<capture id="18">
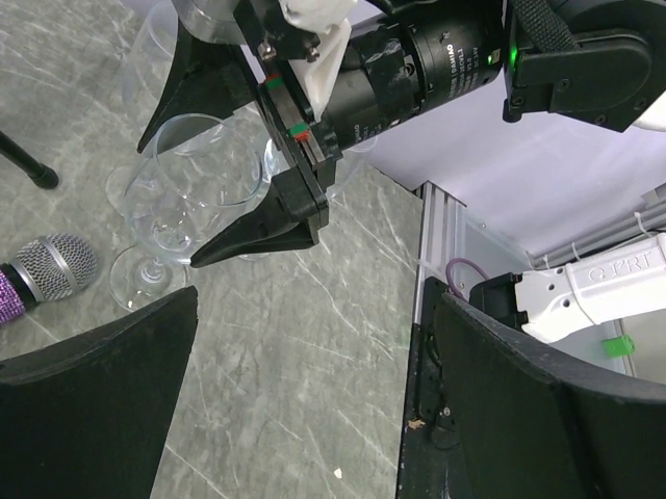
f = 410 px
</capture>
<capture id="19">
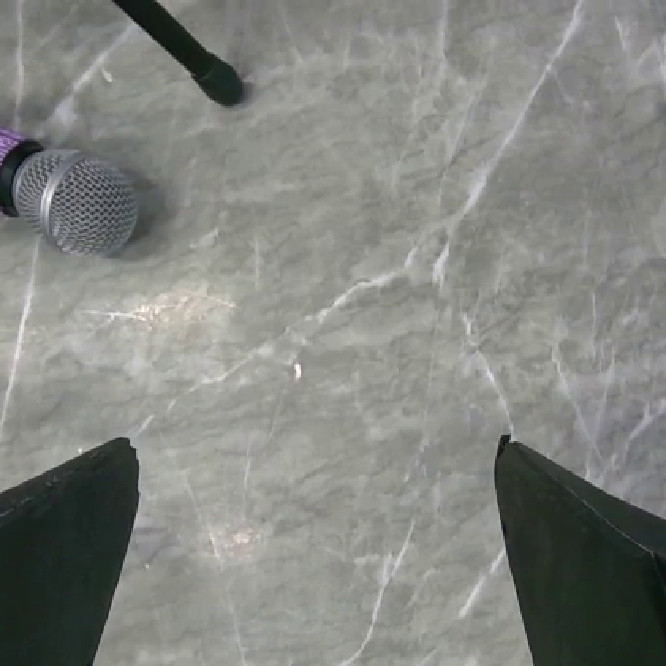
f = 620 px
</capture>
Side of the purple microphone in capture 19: left.
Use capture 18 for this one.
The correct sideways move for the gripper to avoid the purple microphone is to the right.
